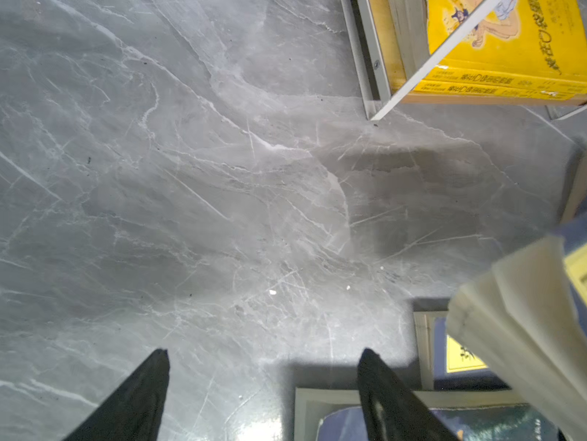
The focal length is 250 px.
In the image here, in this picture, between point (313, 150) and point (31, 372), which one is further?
point (313, 150)

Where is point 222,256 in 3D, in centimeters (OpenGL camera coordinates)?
(-5.9, -2.8, -19.7)

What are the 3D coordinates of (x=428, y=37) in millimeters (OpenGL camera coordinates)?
(111, 143, -222)

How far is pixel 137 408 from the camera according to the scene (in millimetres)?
65

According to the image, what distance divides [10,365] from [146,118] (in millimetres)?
190

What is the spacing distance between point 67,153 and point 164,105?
0.277 feet

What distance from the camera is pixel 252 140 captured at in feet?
0.743

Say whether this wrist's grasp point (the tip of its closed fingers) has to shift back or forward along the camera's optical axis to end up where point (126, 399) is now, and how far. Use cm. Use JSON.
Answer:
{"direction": "back", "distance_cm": 3.0}

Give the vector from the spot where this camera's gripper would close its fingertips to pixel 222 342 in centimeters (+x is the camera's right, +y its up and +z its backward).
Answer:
(-4.3, -3.6, -9.1)

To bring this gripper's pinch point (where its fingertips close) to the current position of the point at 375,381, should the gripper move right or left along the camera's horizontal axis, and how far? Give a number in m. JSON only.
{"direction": "right", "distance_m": 0.038}

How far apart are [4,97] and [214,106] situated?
0.161 metres

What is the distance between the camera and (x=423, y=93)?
25.1 centimetres

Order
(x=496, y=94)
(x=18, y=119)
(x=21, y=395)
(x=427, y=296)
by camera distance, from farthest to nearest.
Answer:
(x=496, y=94)
(x=427, y=296)
(x=18, y=119)
(x=21, y=395)

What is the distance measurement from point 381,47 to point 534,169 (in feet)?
0.816

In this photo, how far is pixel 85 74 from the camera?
19.0 centimetres

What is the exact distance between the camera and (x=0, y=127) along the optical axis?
0.162 meters

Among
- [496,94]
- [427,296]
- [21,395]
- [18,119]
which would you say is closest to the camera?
[21,395]

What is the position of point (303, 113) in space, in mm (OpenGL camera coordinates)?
(8, 100, -250)

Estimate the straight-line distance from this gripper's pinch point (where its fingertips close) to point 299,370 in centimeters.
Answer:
12.3

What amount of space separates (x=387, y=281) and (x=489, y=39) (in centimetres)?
22.7

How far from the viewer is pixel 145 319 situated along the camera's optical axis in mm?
170

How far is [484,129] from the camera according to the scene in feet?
1.073

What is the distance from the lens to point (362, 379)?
0.309 feet

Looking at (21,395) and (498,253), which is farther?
(498,253)

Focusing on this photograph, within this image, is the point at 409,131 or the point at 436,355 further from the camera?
the point at 409,131

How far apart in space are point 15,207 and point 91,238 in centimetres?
5.6

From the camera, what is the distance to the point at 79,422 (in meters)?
0.145
